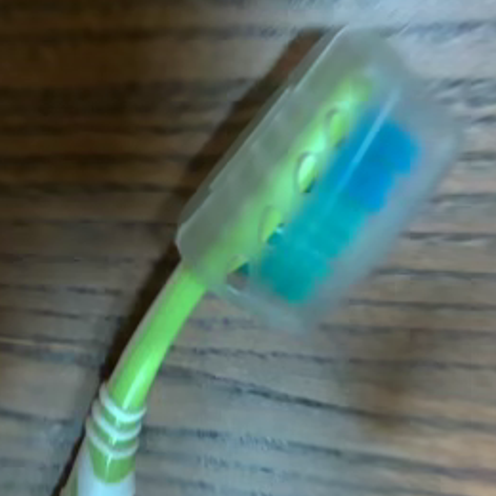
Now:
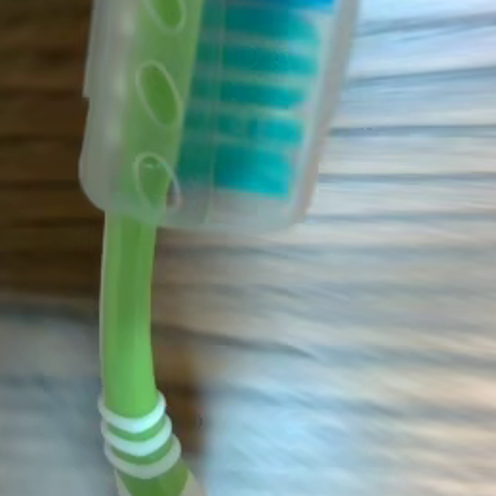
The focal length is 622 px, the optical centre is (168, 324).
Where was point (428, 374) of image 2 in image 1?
[476, 438]
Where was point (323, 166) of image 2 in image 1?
[404, 262]
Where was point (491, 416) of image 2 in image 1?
out of view
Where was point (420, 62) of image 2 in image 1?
[490, 185]
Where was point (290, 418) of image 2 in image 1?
[354, 470]
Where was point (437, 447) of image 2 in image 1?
out of view
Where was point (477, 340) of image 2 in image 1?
out of view
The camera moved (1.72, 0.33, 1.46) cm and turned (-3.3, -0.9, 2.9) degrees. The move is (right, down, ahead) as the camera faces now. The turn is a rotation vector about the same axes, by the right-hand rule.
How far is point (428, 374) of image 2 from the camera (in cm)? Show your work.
Match in image 1: (476, 438)
Lens distortion: small
Corrected for the turn = (476, 438) rotated by (3.3, 0.9, -2.9) degrees = (490, 386)
Shift in x = 490 - 428 = 62 px
Pixels from centre = 490 - 168 = 322 px
Depth = (focal length * move right - pixels from centre * move ahead) / shift = (622 * 1.72 - 322 * 1.46) / 62 = (1069.84 - 470.12) / 62 = 599.72 / 62 = 9.7 cm
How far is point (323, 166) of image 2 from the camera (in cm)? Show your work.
Match in image 1: (404, 262)
Lens distortion: small
Corrected for the turn = (404, 262) rotated by (3.3, 0.9, -2.9) degrees = (413, 213)
Shift in x = 413 - 323 = 90 px
Pixels from centre = 413 - 168 = 245 px
Depth = (focal length * move right - pixels from centre * move ahead) / shift = (622 * 1.72 - 245 * 1.46) / 90 = (1069.84 - 357.7) / 90 = 712.14 / 90 = 7.9 cm
